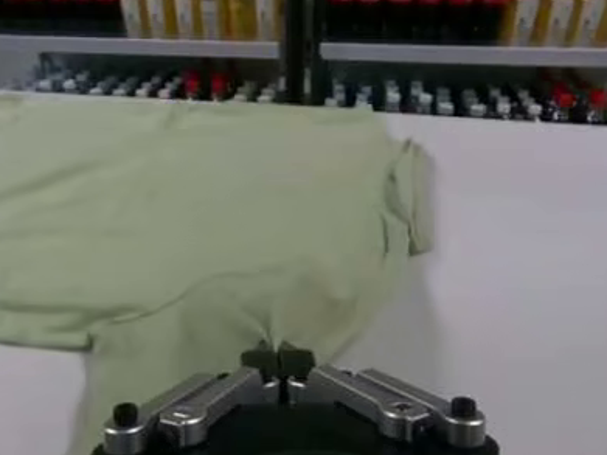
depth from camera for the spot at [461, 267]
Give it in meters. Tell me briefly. The z-distance from the camera to the spot at [461, 267] is 0.395m.
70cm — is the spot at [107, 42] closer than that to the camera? no
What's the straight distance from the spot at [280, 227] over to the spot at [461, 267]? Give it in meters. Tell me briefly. As the crow flies, the spot at [280, 227] to the spot at [461, 267] is 0.145m.
